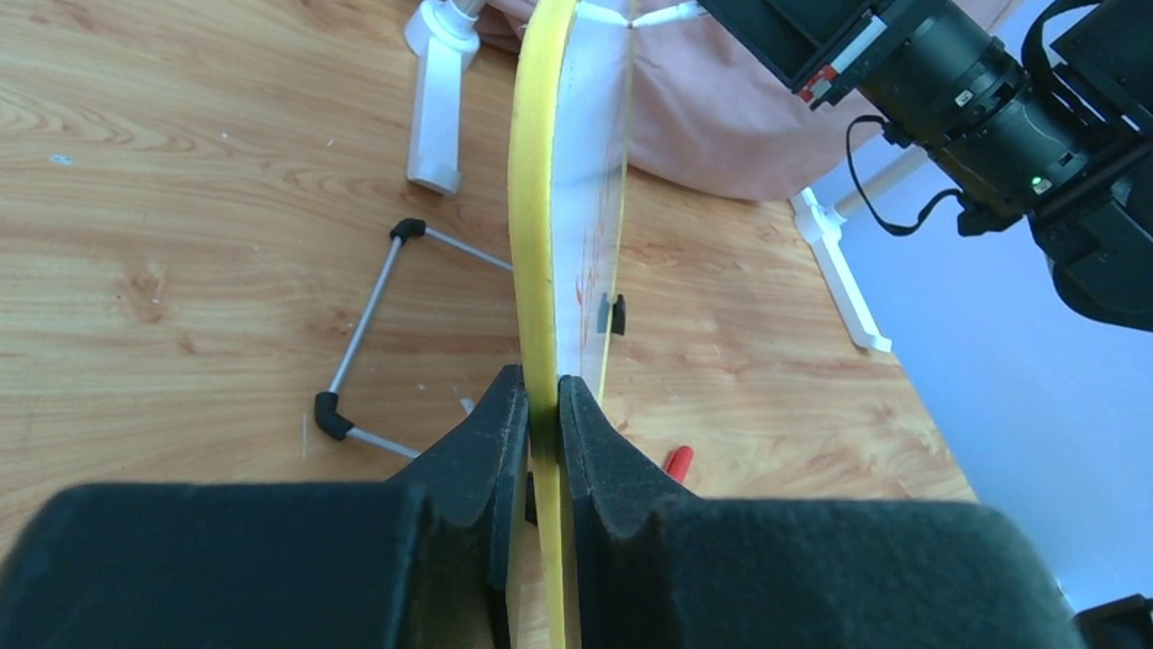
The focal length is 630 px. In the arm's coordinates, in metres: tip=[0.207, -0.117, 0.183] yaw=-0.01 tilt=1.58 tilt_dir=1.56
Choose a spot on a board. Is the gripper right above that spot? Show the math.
Board: pixel (550, 283)
Spot straight below the gripper: (314, 580)
Error right in the picture ≈ -0.024 m (measured parallel to the ground, though from here the point appears right of the landing spot)
Error up in the picture ≈ -0.010 m (measured parallel to the ground, though from here the point appears above the landing spot)
Picture right, in the arm's axes = (cos(yaw), sin(yaw)) = (cos(-0.01), sin(-0.01)) = (1.000, -0.010)
Picture up, in the arm's axes = (-sin(yaw), cos(yaw)) = (0.010, 1.000)
Move = error right × picture right + error up × picture up = -0.024 × (1.000, -0.010) + (-0.010) × (0.010, 1.000) = (-0.024, -0.010) m
Goal = tip + move = (0.207, -0.117) + (-0.024, -0.010) = (0.183, -0.127) m
Distance to move = √((-0.024)² + (-0.010)²) = 0.026 m
Lined up (within 0.02 m)? 0.026 ≥ 0.02, so no
